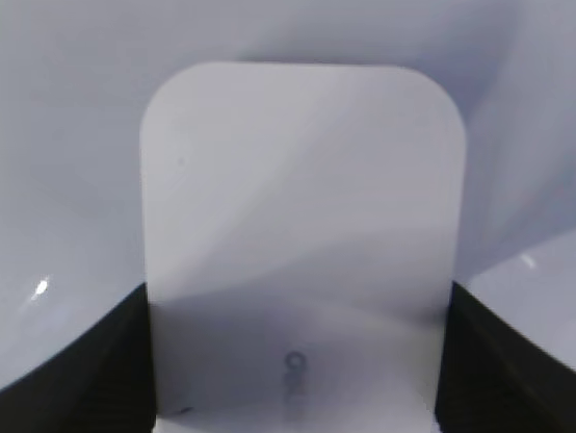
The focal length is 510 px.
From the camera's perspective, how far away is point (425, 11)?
0.400 ft

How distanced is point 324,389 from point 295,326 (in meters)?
0.016

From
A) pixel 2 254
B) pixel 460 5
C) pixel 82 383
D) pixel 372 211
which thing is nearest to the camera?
pixel 82 383

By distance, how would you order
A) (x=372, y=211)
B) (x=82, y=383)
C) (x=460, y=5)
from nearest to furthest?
(x=82, y=383) → (x=372, y=211) → (x=460, y=5)

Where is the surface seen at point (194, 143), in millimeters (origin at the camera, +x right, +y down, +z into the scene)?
(-18, -14, 97)

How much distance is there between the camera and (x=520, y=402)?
74mm

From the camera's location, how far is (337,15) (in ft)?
0.397

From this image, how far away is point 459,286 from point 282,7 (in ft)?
0.249

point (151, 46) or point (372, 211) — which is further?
point (151, 46)

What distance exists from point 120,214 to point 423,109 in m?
0.087

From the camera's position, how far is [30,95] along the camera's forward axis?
0.421 feet

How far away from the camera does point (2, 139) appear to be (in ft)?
0.434

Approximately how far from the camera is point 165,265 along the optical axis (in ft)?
0.336

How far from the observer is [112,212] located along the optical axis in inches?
5.52

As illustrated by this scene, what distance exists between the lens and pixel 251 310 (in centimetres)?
10.4

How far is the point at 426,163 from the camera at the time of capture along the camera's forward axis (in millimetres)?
97

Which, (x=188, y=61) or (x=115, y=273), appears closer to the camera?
(x=188, y=61)

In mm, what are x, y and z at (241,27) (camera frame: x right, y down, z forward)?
(-11, -45, 122)

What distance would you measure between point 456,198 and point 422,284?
19 millimetres

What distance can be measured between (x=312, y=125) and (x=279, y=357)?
0.048 meters

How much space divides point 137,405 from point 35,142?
0.073 meters

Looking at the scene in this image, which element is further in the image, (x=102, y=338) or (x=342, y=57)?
(x=342, y=57)

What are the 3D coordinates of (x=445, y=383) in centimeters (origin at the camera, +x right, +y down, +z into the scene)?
(3.2, 3.4, 10.6)
